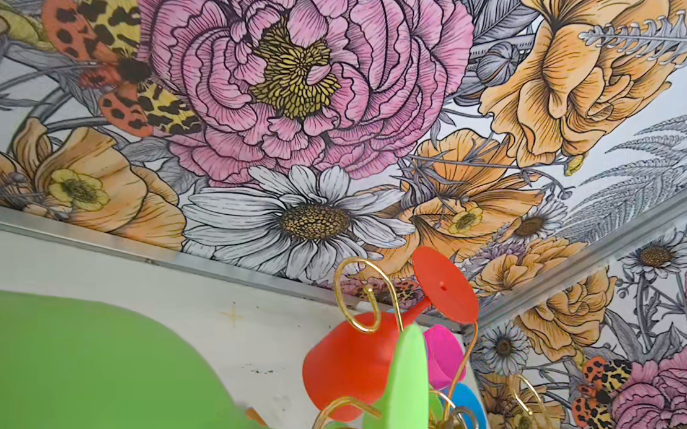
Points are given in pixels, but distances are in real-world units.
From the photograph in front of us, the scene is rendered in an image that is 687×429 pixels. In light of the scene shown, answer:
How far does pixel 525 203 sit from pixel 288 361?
0.452 m

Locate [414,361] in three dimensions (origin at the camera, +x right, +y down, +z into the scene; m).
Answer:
(0.021, 0.040, 0.116)

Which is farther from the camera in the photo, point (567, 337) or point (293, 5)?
point (567, 337)

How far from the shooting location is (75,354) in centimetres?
12.8

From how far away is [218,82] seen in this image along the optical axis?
449 mm

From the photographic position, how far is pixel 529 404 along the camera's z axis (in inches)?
33.69

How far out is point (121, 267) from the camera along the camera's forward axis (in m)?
0.541

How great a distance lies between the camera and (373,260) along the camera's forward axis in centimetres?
73.3

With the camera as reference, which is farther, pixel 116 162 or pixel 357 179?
pixel 357 179

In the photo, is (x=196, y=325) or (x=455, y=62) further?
(x=196, y=325)

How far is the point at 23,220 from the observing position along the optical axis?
1.685ft

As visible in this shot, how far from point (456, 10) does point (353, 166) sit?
209 mm

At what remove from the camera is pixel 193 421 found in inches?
4.90

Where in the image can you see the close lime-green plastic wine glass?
(11,426)

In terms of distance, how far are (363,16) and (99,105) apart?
10.68 inches

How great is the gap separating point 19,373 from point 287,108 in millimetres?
390

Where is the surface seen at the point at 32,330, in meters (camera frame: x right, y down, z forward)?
(-0.094, 0.034, 0.134)

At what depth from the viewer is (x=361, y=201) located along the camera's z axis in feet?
2.002
